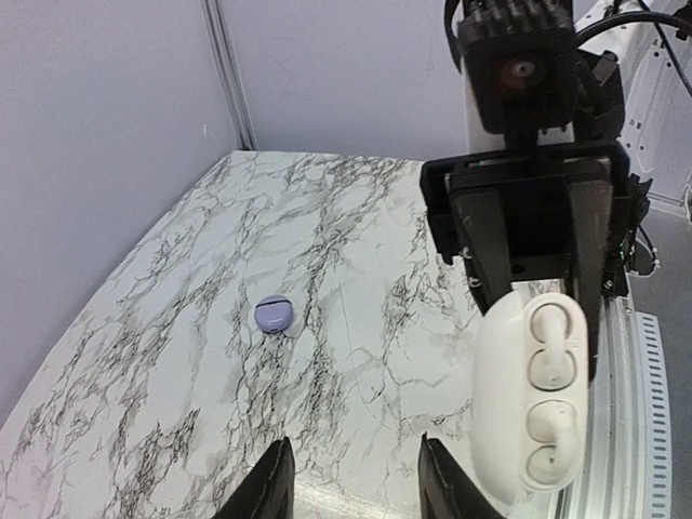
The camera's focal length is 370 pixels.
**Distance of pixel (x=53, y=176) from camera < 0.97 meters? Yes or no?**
Yes.

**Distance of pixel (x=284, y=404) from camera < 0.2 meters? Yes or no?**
No.

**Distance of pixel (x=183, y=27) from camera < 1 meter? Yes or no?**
Yes.

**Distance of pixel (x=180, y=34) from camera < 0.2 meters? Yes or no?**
No.

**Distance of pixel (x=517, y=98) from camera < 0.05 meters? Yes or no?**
No.

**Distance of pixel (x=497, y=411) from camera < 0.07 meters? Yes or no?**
No.

